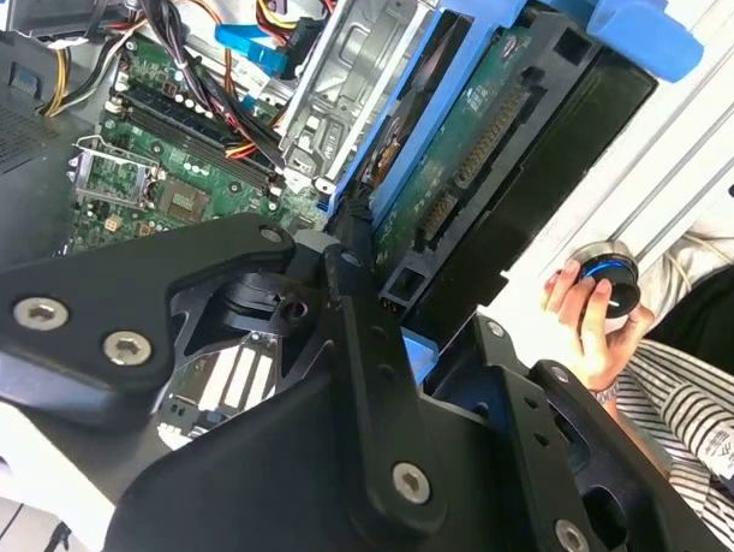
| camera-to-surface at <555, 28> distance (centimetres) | 9.0 |
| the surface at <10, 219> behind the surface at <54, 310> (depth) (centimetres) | 29.5 |
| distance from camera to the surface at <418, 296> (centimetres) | 12.1 |
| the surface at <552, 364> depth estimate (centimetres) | 12.1 |
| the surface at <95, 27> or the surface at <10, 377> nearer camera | surface at <10, 377> |
